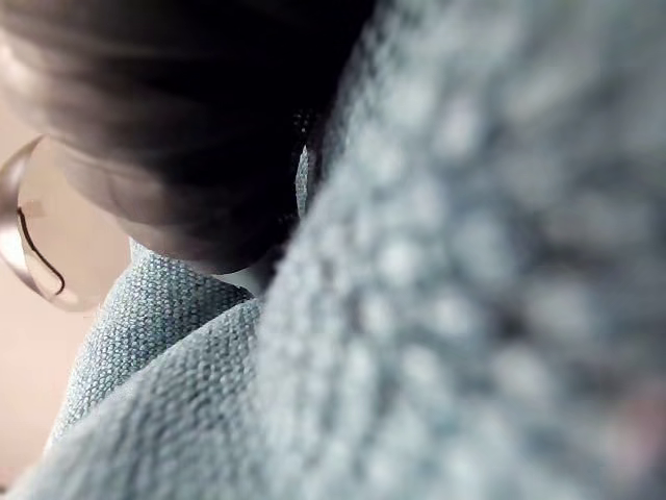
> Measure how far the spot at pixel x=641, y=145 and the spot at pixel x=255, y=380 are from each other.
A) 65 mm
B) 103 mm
A) 65 mm
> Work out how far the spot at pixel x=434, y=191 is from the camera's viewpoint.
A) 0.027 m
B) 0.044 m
B) 0.044 m
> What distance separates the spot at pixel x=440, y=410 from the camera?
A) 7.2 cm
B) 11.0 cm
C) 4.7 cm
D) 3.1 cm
D) 3.1 cm
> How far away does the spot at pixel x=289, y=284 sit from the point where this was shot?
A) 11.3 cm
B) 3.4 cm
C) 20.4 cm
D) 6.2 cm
D) 6.2 cm
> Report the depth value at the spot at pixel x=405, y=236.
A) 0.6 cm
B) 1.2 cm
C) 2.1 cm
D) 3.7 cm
D) 3.7 cm
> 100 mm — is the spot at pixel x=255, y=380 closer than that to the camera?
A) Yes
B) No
A) Yes
